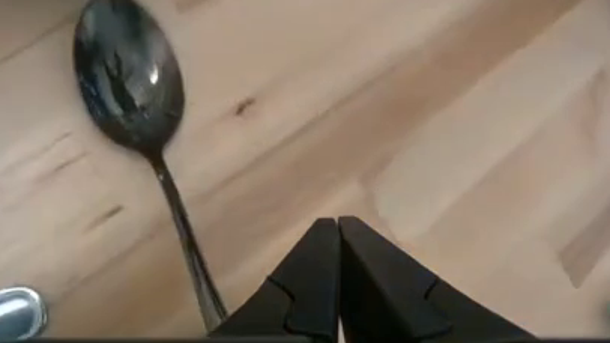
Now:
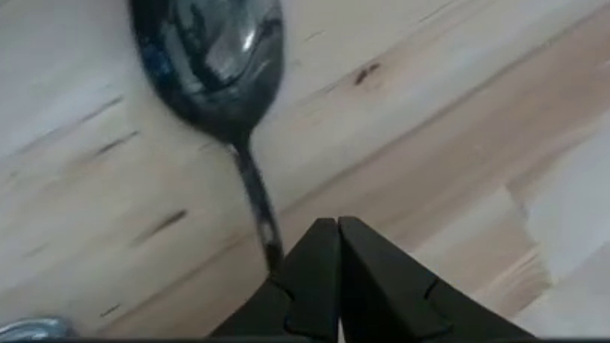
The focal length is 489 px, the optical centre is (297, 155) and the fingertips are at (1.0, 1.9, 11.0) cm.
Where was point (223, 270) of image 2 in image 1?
[152, 247]
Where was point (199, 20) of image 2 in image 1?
[118, 62]
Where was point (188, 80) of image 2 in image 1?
[113, 105]
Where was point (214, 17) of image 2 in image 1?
[129, 63]
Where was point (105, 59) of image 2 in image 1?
[59, 107]
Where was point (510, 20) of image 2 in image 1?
[345, 66]
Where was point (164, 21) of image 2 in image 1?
[96, 64]
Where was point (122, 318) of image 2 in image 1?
[77, 286]
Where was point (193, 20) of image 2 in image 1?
[114, 61]
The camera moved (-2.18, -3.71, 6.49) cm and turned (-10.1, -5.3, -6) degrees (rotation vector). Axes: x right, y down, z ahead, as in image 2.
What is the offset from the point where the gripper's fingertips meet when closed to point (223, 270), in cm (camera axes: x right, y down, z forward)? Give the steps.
Match in image 1: (152, 247)
Lens distortion: small
Without the rotation = (152, 247) rotated by (10.1, 5.3, 6) degrees = (198, 146)
Shift in y = 146 - 270 = -124 px
Pixels from centre = 146 - 155 = -9 px
Depth = (focal length * move down - pixels from centre * move ahead) / shift = (489 * (-3.71) - (-9) * 6.49) / (-124) = (-1814.19 - (-58.41)) / (-124) = -1755.78 / (-124) = 14.2 cm
Right of the camera = (x - centre x) * depth / focal length = (223 - 297) * 14.2 / 489 = -2.1 cm
Down from the camera = (y - centre y) * depth / focal length = (270 - 155) * 14.2 / 489 = 3.3 cm
From the fingertips = (right, down, depth) - fingertips = (-2.1, 3.3, 14.2) - (1.0, 1.9, 11.0) = (-3.1, 1.4, 3.2) cm
Between the fingers? no
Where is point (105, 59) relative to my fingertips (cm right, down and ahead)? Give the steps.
Match in image 1: (59, 107)
Lens distortion: small
Without the rotation = (59, 107) rotated by (10.1, 5.3, 6) degrees = (116, -1)
Shift in y = -1 - 59 = -60 px
Pixels from centre = -1 - 155 = -156 px
Depth = (focal length * move down - pixels from centre * move ahead) / shift = (489 * (-3.71) - (-156) * 6.49) / (-60) = (-1814.19 - (-1012.44)) / (-60) = -801.75 / (-60) = 13.4 cm
Right of the camera = (x - centre x) * depth / focal length = (105 - 297) * 13.4 / 489 = -5.3 cm
Down from the camera = (y - centre y) * depth / focal length = (59 - 155) * 13.4 / 489 = -2.6 cm
From the fingertips = (right, down, depth) - fingertips = (-5.3, -2.6, 13.4) - (1.0, 1.9, 11.0) = (-6.3, -4.5, 2.4) cm
Between the fingers? no
